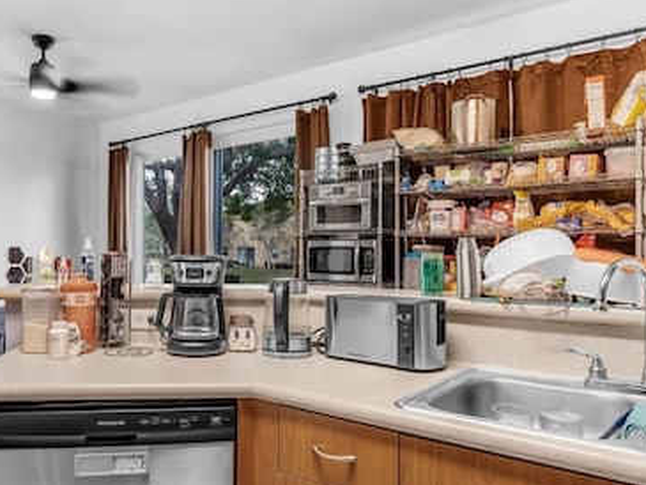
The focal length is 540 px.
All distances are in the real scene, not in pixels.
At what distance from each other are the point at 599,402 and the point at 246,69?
11.6ft

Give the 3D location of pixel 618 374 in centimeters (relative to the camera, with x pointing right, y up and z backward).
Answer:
(78, -36, -159)

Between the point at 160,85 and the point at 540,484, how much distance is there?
169 inches

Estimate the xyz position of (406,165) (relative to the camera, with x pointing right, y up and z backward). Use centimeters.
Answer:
(51, 49, -358)

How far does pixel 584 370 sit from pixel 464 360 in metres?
0.32

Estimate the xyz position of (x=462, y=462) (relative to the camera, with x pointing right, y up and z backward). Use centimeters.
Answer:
(27, -44, -113)

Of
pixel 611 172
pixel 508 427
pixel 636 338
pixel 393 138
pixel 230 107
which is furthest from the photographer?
pixel 230 107

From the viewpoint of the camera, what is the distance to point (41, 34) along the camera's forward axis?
330 cm

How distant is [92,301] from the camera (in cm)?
174

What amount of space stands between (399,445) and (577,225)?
2169 mm

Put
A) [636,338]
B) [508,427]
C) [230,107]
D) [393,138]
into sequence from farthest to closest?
1. [230,107]
2. [393,138]
3. [636,338]
4. [508,427]

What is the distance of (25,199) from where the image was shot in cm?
495

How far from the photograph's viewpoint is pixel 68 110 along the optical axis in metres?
5.19

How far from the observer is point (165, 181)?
546cm

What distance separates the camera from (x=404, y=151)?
3452 mm

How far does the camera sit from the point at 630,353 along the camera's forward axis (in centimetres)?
157

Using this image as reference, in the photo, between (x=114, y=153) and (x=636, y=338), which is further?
(x=114, y=153)

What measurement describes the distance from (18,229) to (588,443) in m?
5.15

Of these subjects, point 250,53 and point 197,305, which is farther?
point 250,53

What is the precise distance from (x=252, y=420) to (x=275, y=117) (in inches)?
137

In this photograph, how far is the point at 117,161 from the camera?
5384 mm

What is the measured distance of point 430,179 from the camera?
3425 mm

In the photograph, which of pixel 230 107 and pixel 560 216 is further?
pixel 230 107
